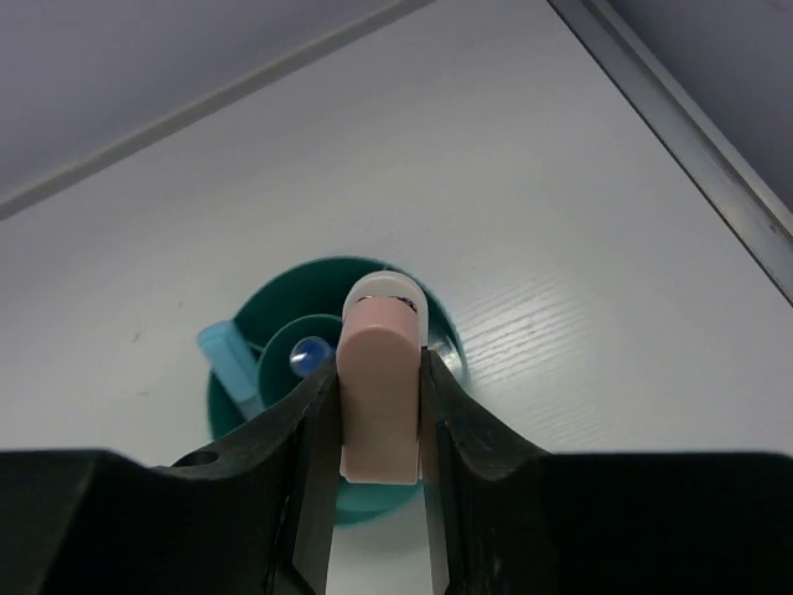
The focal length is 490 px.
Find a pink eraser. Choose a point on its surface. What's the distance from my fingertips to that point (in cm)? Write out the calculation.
Where the fingertips would meet: at (381, 364), depth: about 14.9 cm
Pink eraser: at (377, 415), depth: about 13.8 cm
Ahead = object depth - fingertip depth = 13.8 - 14.9 = -1.1 cm
Right of the fingertips: about -0.1 cm
Down from the fingertips: about 1.3 cm
Total distance = sqrt(ahead^2 + right^2 + down^2) = sqrt((-1.1)^2 + (-0.1)^2 + 1.3^2) = 1.7 cm
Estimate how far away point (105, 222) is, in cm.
45.8
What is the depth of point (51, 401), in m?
0.404
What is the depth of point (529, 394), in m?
0.331
